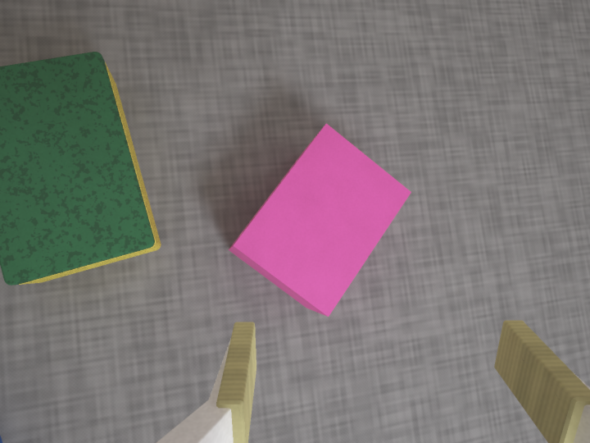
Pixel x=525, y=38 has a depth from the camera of 28.4 cm.
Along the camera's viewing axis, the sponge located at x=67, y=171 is 18.0 cm out.
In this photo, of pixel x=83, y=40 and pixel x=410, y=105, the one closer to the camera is pixel x=83, y=40.
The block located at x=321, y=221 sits 19.1 cm from the camera.
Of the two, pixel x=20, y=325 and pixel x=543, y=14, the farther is pixel x=543, y=14.
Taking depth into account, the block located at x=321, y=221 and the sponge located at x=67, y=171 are 11.8 cm apart.
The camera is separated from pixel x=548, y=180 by 27.5 cm.
